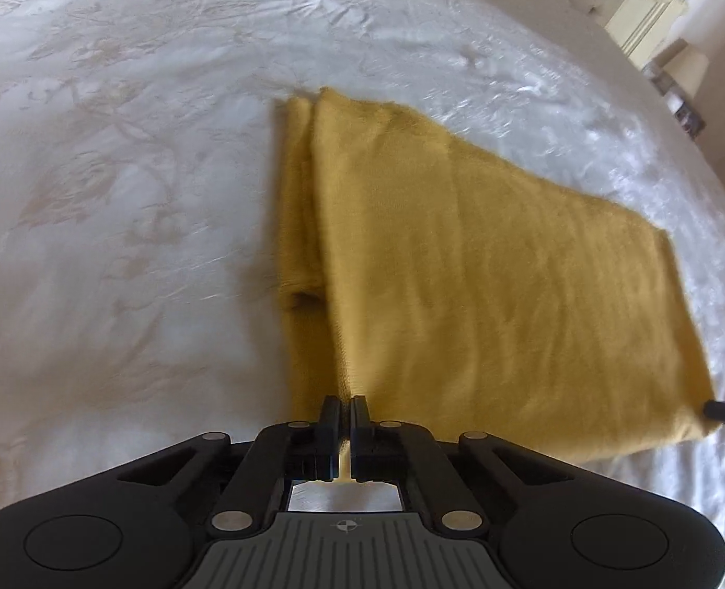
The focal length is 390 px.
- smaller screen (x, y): not in the image
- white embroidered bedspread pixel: x=88, y=203
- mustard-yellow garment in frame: yes
